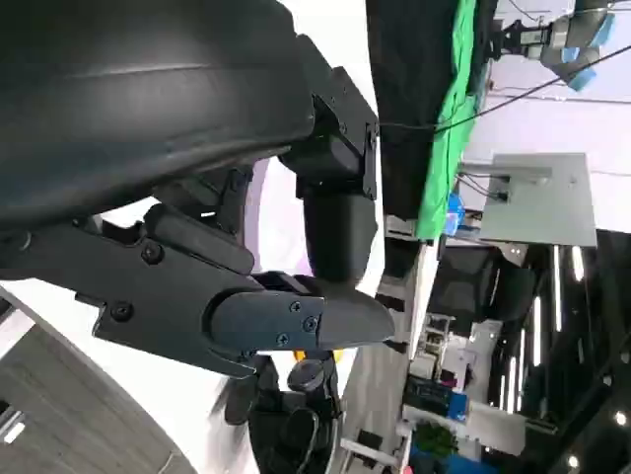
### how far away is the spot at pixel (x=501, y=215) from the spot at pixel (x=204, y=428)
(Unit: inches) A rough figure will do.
54in

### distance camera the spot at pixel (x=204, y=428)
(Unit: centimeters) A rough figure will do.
32cm

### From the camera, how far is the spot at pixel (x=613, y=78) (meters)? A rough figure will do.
1.82m

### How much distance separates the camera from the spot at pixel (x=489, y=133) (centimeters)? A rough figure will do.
221cm

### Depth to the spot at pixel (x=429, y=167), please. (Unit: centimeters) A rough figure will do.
96cm

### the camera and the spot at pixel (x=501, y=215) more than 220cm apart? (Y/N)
N

